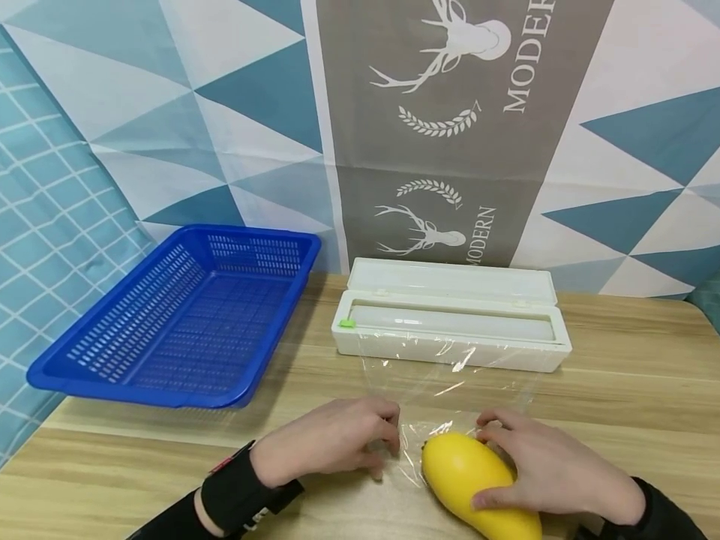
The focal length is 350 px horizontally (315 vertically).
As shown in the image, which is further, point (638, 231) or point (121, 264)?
point (121, 264)

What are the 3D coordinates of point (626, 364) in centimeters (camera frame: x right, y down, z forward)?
(41.8, 16.7, 50.0)

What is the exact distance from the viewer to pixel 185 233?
2.183ft

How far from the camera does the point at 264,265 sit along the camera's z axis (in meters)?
0.693

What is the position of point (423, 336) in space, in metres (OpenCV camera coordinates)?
(0.090, 0.104, 0.483)

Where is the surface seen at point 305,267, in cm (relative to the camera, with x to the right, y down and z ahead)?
(-8.6, -0.4, 56.8)

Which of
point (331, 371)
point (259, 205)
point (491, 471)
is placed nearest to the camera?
point (491, 471)

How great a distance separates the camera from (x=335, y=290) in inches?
26.62

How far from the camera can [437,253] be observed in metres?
0.607

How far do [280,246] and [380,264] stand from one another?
0.656ft

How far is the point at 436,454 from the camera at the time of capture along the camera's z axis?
0.395 meters

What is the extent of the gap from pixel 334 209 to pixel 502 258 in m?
0.304

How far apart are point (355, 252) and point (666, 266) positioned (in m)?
0.544

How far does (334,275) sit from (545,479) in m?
0.503

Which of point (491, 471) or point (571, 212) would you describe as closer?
point (491, 471)

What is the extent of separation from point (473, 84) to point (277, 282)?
1.602ft

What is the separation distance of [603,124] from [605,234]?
0.657 ft

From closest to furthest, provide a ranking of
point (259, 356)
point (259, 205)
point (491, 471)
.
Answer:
point (491, 471)
point (259, 356)
point (259, 205)

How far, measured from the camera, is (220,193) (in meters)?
0.626

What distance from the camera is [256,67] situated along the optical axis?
45.0 cm

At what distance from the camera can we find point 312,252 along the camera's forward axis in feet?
1.958

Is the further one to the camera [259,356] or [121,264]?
[121,264]

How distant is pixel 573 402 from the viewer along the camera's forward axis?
464 mm
